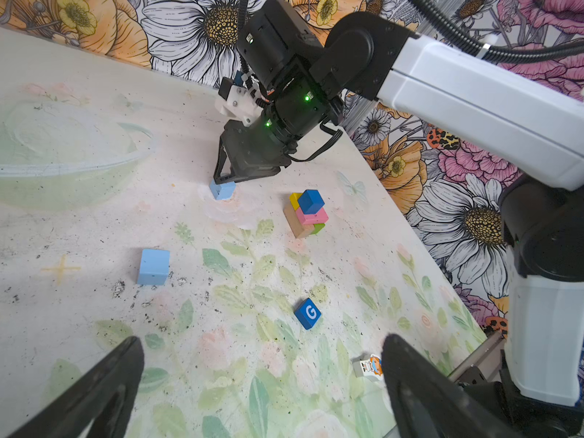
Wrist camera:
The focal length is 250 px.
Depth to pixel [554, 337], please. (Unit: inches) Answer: 12.9 inches from the camera.
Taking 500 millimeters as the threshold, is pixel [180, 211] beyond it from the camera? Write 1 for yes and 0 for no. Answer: 0
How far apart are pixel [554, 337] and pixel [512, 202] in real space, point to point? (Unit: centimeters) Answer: Around 16.3 centimeters.
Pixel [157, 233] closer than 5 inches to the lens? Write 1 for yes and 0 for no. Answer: 0
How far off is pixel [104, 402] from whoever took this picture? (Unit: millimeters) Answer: 68 millimeters, roughly.
